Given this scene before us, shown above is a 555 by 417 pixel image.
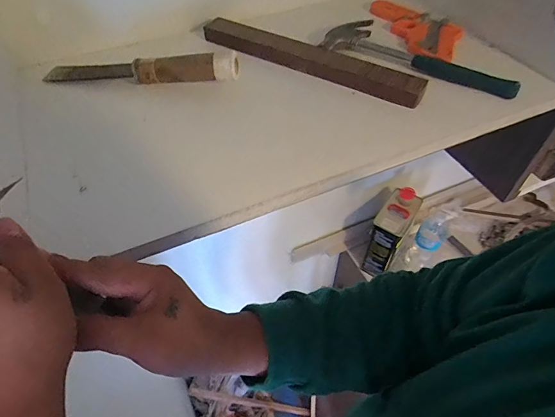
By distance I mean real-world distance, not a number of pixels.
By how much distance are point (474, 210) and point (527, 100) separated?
0.938 m

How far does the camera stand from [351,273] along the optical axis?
4.374ft

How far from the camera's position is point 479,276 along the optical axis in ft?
0.956

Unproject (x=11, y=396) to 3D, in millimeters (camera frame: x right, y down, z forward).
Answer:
(-136, 95, 195)

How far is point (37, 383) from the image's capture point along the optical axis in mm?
207

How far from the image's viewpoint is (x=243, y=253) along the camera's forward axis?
3.856 feet

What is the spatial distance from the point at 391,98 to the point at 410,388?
0.312 metres

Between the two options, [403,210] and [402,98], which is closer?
[402,98]

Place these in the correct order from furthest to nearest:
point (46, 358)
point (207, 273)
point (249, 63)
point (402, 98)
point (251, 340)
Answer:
point (207, 273), point (249, 63), point (402, 98), point (251, 340), point (46, 358)

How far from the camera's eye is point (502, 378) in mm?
210

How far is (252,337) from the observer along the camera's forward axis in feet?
1.022

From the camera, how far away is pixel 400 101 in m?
0.446

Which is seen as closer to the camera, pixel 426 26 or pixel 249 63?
pixel 249 63

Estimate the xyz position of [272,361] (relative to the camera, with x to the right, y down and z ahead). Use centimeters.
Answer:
(-0.5, 12.7, 31.9)

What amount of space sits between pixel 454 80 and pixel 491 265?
0.906 feet

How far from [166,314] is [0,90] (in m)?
0.370

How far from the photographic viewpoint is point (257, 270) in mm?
1213

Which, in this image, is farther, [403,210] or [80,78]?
[403,210]

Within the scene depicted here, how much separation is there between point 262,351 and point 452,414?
0.479ft

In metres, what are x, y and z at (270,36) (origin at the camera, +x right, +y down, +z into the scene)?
(-0.010, -0.231, 0.514)

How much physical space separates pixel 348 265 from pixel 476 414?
43.39 inches

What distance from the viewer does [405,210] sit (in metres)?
1.054

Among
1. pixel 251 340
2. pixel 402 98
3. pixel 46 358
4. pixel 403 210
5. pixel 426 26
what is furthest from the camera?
pixel 403 210
